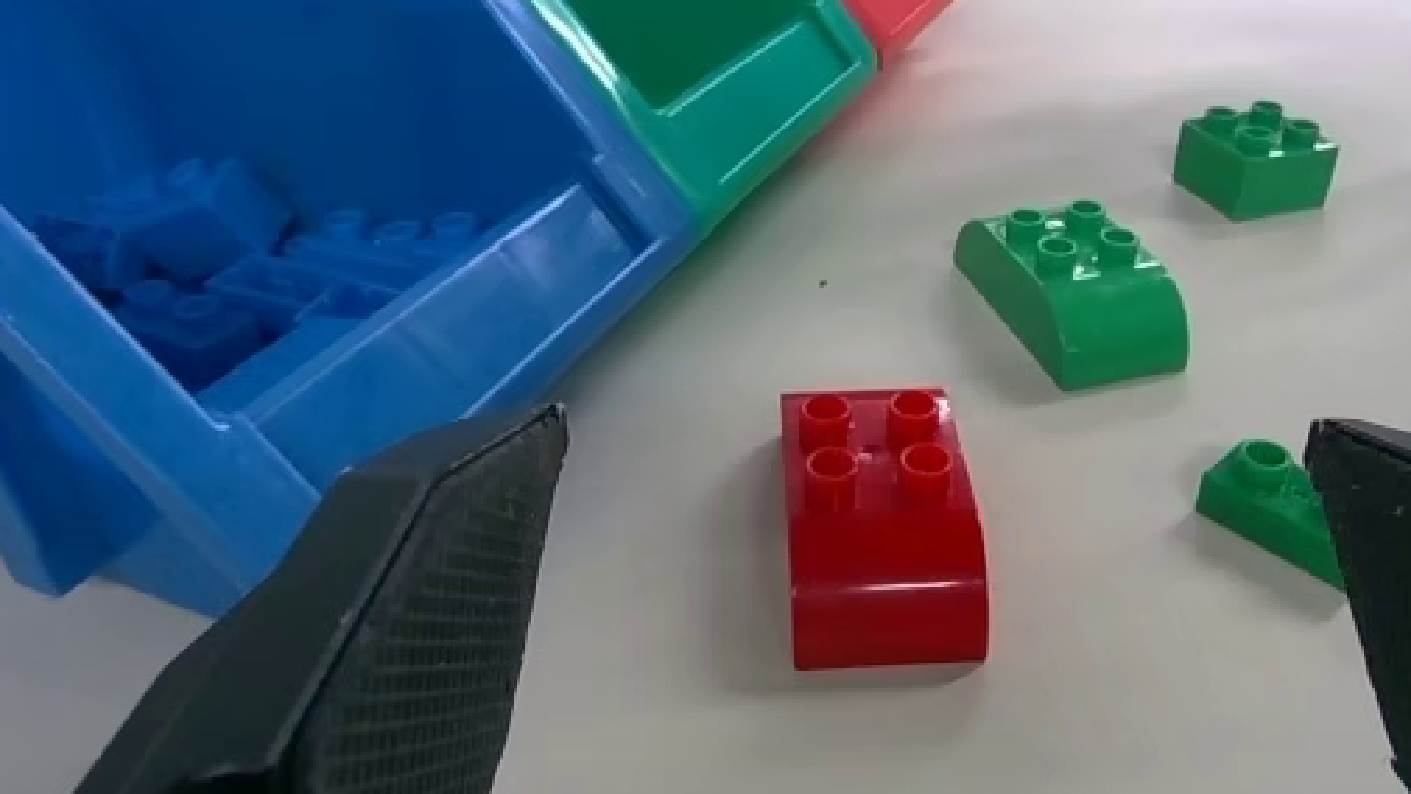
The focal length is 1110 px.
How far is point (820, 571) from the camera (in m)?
0.176
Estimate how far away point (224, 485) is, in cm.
14.9
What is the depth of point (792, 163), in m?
0.349
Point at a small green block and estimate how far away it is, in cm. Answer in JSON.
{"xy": [1074, 283], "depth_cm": 25.0}
